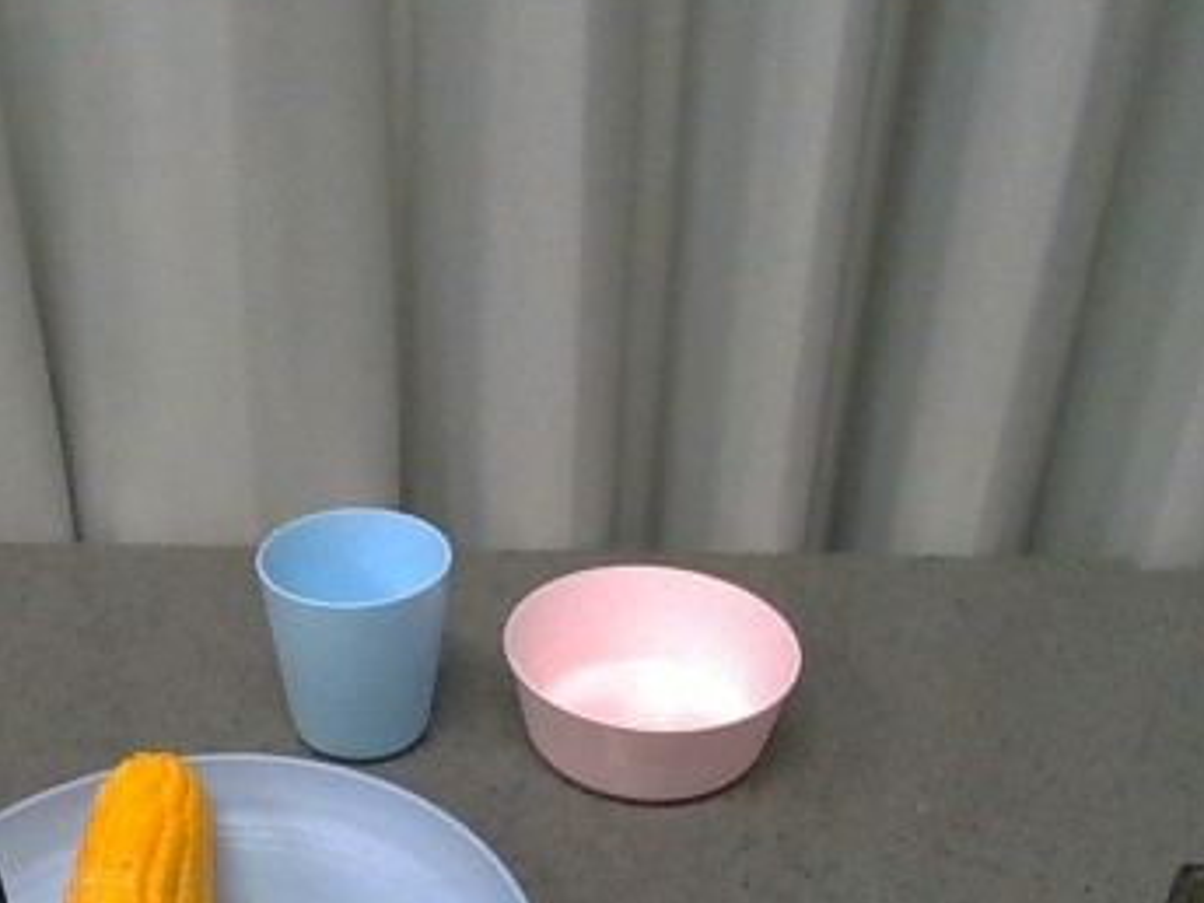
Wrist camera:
Swinging the camera left or right would put the blue cup farther from the centre of view. Which is it?
A. left
B. right
Answer: B.
Suppose the robot wants the blue cup to leave its view as fast as possible. Should it rotate the camera right or left?
A. left
B. right
Answer: B.
